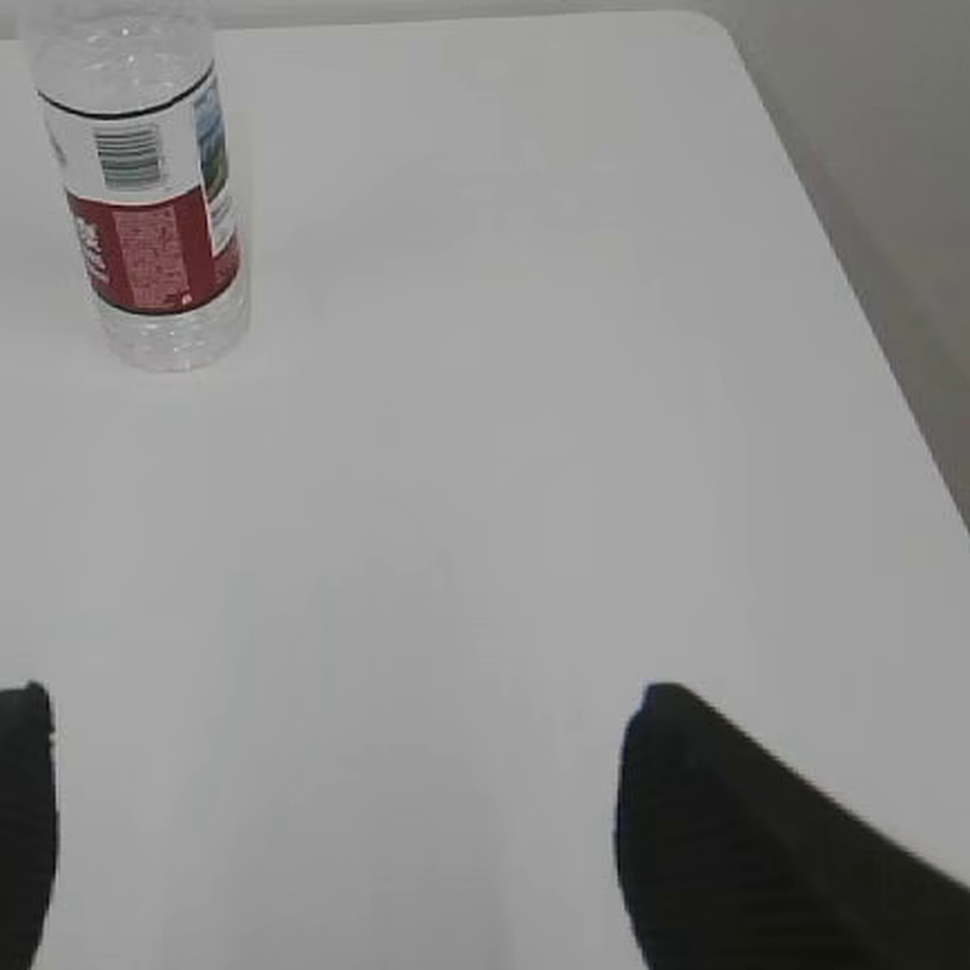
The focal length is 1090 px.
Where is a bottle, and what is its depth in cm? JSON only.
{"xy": [123, 68], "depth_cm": 34.7}
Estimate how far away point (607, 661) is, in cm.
36.6
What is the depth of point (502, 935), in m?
0.311
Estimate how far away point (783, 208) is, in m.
0.508
